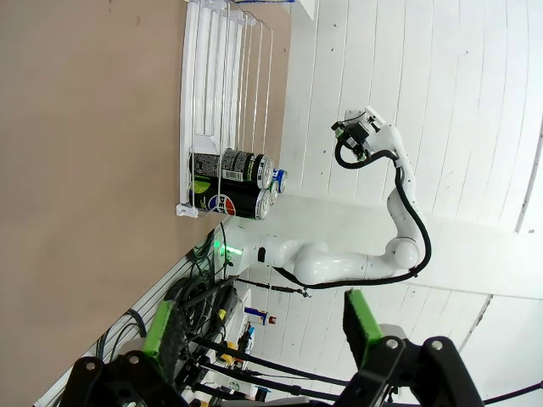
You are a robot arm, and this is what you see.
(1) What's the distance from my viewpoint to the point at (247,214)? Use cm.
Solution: Approx. 50.4 cm
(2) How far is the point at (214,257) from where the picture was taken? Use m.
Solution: Approx. 1.065 m
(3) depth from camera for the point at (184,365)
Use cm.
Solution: Approx. 92.7 cm
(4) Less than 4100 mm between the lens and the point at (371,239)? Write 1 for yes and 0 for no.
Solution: 1
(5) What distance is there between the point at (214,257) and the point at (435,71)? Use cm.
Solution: Approx. 180.8 cm
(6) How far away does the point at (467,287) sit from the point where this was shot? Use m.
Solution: Approx. 2.061 m
